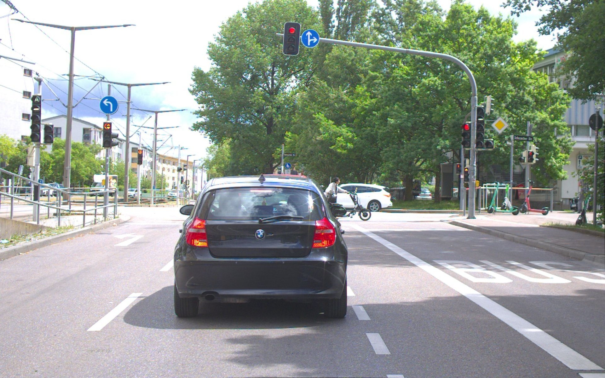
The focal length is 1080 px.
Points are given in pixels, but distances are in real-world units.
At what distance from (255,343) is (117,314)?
2.20 metres

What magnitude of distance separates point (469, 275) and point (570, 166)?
47.4 m

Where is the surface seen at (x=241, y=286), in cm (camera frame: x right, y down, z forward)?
(-55, 93, 999)

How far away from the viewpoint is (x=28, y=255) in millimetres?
18598

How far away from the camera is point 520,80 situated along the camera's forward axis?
60936mm

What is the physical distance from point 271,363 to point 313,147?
67.9m

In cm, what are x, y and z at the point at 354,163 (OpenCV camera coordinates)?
(369, -149, 7415)

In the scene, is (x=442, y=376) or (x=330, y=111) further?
(x=330, y=111)

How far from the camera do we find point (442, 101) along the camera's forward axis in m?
68.7

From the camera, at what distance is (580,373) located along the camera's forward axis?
8245 mm

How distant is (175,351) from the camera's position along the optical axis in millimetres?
8967

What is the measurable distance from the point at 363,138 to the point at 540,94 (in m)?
11.7

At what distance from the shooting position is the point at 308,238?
10.0 m

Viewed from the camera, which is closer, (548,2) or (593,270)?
(593,270)

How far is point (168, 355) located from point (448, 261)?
34.0 ft

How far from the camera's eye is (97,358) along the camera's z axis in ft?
28.1

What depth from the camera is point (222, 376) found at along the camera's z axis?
7.88 metres

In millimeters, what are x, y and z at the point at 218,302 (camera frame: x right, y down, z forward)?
(-778, 1103, 10224)

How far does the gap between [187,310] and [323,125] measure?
220ft

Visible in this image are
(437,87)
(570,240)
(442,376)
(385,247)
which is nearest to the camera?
(442,376)

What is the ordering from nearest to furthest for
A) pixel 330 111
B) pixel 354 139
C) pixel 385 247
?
1. pixel 385 247
2. pixel 354 139
3. pixel 330 111

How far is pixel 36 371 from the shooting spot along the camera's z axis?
314 inches

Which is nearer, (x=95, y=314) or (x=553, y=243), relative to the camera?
(x=95, y=314)
